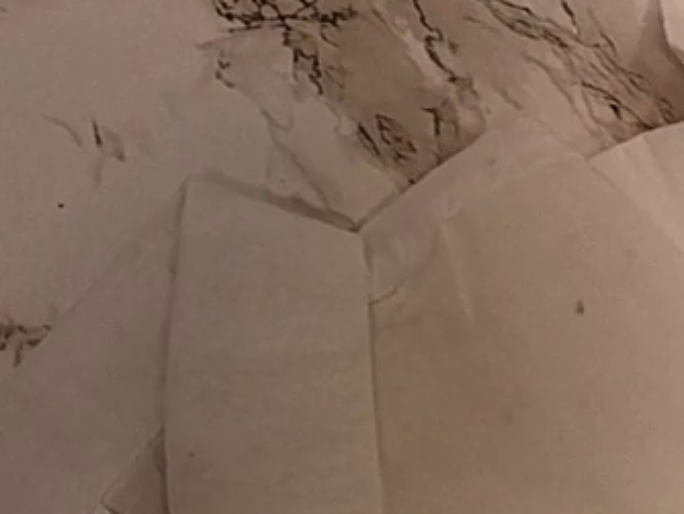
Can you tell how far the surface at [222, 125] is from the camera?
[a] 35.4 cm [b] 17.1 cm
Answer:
b
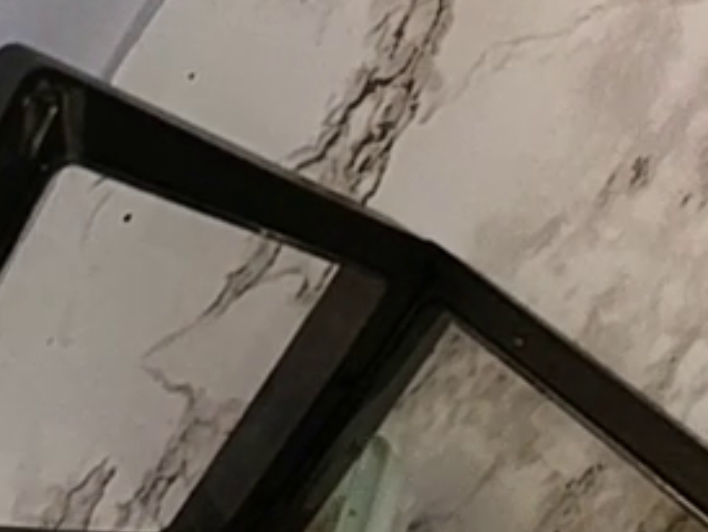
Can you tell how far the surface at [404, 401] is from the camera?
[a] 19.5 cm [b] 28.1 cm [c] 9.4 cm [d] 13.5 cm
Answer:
d
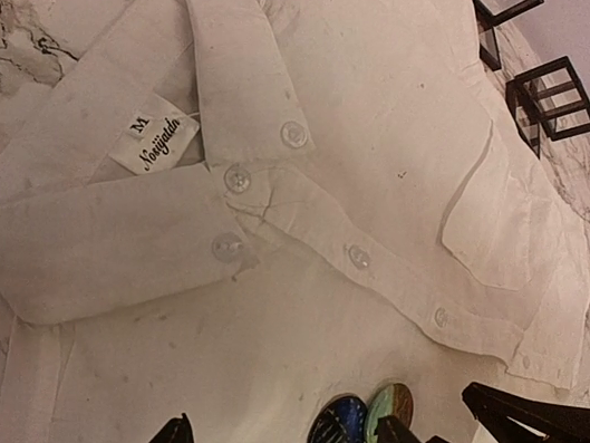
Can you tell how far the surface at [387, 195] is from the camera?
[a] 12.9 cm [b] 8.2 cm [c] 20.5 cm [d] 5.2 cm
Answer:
c
